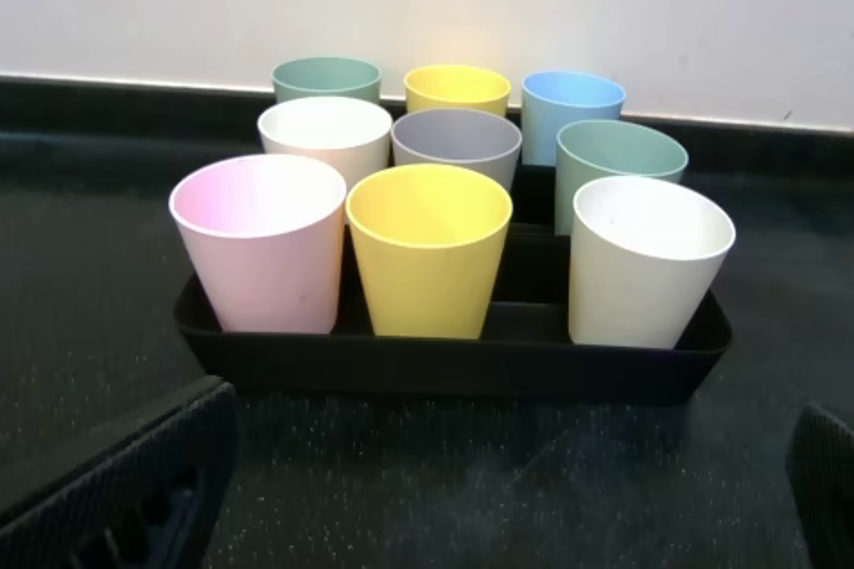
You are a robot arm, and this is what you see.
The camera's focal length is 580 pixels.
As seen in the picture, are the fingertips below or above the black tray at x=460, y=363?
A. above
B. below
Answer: B
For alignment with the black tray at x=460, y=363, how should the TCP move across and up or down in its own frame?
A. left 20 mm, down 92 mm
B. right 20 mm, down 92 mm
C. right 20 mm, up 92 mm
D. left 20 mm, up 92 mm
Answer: A
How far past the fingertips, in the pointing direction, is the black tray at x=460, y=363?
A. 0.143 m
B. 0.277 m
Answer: A
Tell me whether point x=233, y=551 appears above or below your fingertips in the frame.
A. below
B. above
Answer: A
